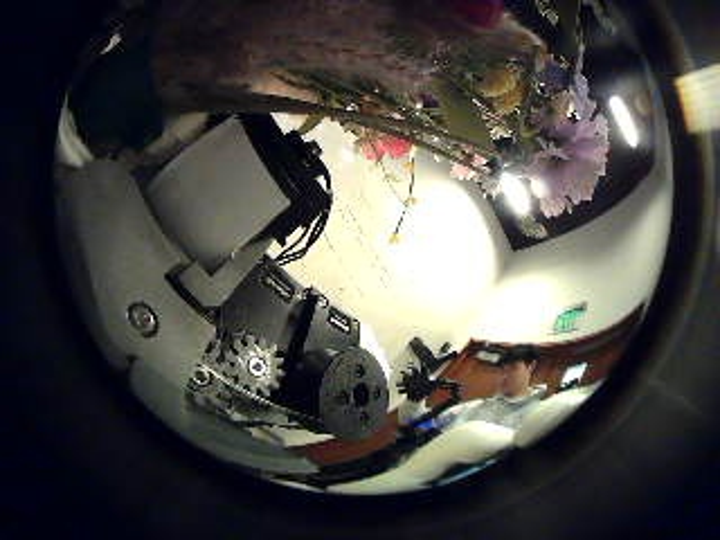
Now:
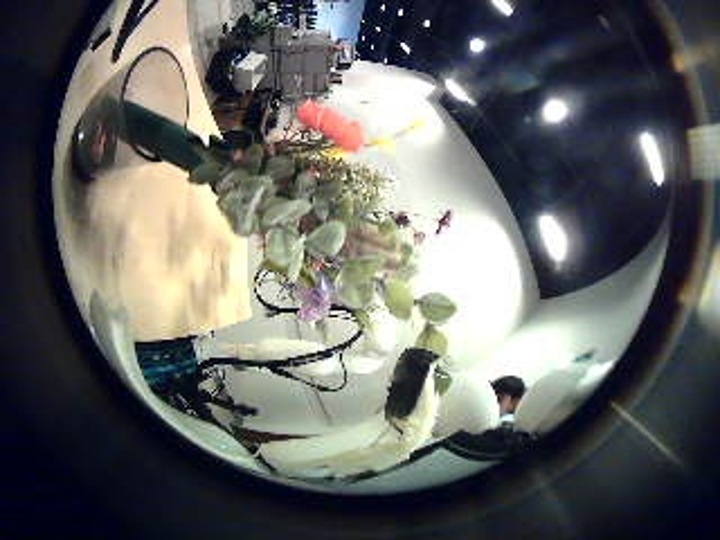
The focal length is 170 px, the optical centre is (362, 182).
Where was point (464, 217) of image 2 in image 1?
[424, 185]
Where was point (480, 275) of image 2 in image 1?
[450, 240]
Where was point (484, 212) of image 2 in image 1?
[443, 177]
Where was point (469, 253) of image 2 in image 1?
[435, 220]
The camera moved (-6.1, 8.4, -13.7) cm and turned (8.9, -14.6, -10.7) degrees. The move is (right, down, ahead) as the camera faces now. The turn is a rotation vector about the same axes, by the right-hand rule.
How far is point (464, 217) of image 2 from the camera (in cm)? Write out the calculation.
Same point in image 1: (424, 185)
Lens distortion: too large to triangulate
Estimated depth ~ 172.2 cm
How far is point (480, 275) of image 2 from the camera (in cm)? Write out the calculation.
Same point in image 1: (450, 240)
Lens distortion: too large to triangulate
Estimated depth ~ 135.8 cm
